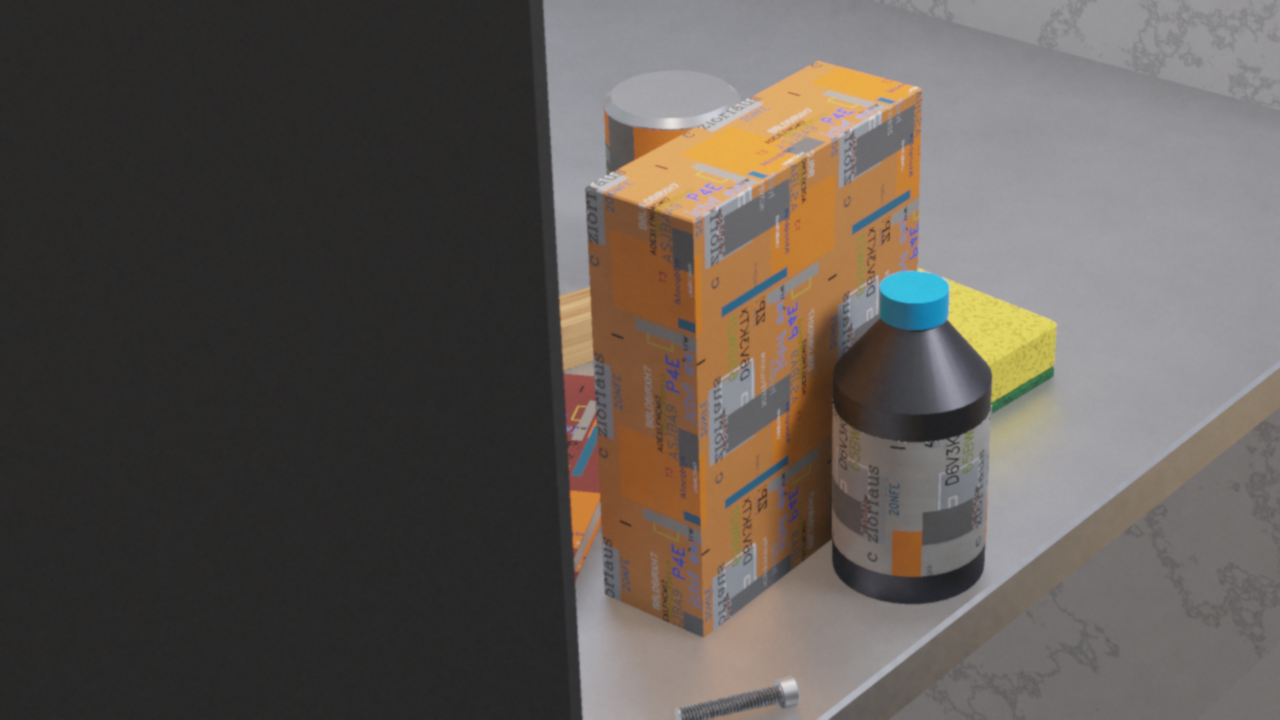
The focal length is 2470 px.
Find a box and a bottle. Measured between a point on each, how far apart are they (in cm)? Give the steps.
Box: at (739, 331), depth ~ 103.3 cm
Bottle: at (910, 450), depth ~ 106.1 cm
Difference across the image ~ 9.0 cm
Depth difference = 106.1 - 103.3 = 2.8 cm
Total distance = sqrt(difference across the image**2 + depth difference**2) = sqrt(9.0**2 + 2.8**2) = 9.4 cm
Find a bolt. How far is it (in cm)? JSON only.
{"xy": [744, 701], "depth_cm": 102.9}
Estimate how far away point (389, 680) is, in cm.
73.9
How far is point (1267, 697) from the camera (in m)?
0.472
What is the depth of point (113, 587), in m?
0.766
